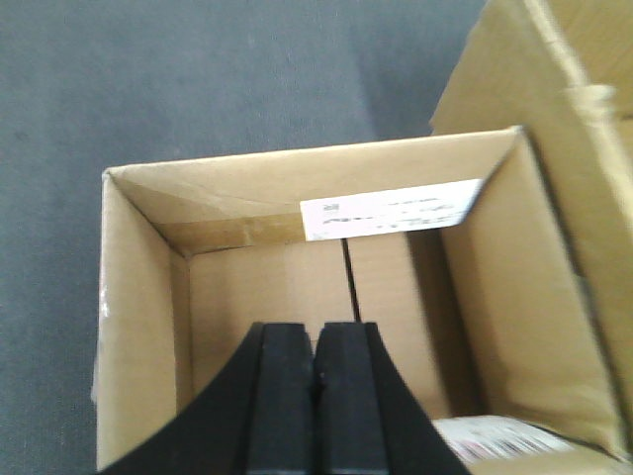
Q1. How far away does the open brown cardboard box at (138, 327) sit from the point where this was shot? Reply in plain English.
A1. 22.0 centimeters, roughly.

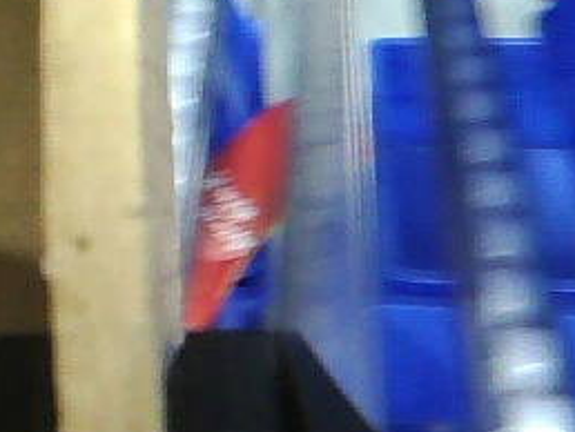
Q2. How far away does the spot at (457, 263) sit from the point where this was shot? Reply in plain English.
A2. 55.6 centimeters, roughly.

